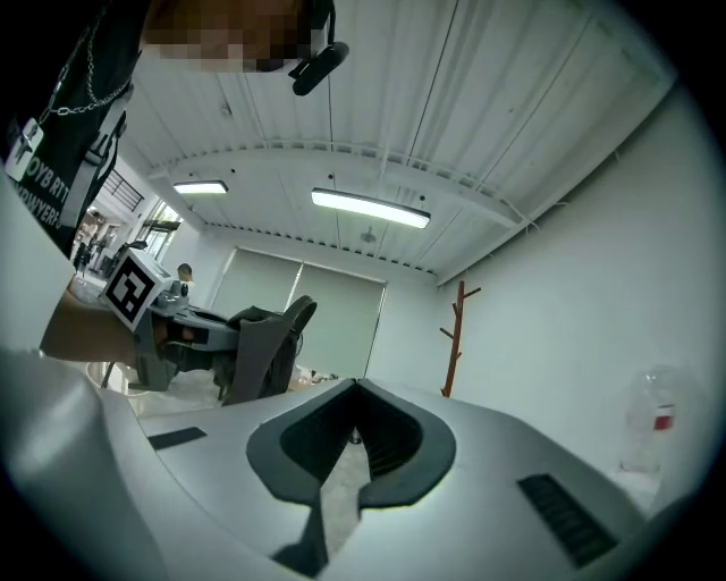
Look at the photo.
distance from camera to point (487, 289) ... 1.62 meters
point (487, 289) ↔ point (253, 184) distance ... 2.95 meters
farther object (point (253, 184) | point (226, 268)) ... point (226, 268)
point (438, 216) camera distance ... 1.64 meters
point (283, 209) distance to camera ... 2.04 meters
